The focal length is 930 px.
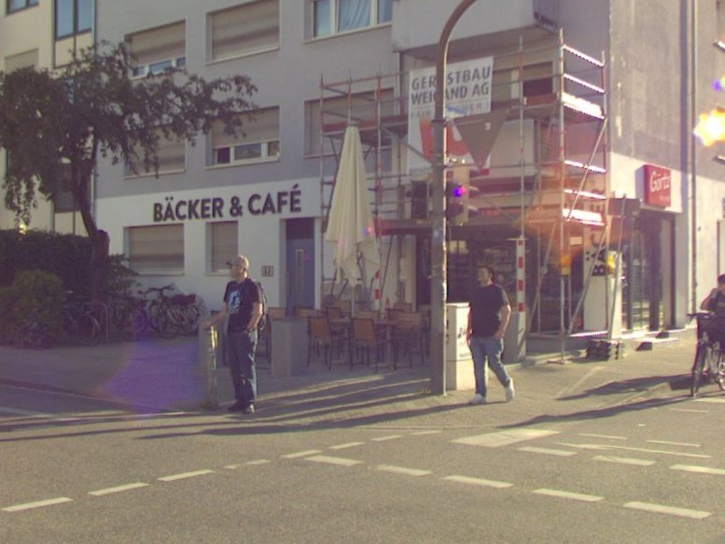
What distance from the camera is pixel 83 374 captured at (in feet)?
45.0

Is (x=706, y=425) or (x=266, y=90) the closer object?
(x=706, y=425)

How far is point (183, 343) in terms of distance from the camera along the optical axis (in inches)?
727

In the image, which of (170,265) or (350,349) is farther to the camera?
(170,265)

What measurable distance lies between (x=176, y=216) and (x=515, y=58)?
34.7 ft

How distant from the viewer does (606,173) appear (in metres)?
18.6

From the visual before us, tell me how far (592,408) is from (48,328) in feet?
36.6

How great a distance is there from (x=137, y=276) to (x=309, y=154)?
6986 millimetres

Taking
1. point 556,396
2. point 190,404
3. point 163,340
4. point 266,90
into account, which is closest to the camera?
point 190,404

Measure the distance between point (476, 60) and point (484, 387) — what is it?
7.51 meters

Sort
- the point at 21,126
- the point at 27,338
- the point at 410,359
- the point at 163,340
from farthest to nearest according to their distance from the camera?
1. the point at 163,340
2. the point at 27,338
3. the point at 21,126
4. the point at 410,359

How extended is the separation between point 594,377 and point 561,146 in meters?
4.20

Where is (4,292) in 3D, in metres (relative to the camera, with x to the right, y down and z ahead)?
(-7.29, 0.42, 18.27)

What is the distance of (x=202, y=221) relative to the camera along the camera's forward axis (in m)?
25.1

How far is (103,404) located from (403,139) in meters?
10.7

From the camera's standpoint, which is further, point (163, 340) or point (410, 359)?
point (163, 340)

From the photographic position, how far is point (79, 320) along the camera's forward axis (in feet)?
62.4

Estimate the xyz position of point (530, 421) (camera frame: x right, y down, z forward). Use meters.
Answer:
(1.85, 1.63, 10.77)

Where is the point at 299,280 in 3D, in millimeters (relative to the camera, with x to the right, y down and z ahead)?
(-1618, 201, 23431)

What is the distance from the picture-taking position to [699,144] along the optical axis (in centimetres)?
2338

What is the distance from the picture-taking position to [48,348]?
1773 centimetres

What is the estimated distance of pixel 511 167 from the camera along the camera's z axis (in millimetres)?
18617

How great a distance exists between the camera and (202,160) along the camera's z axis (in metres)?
25.2
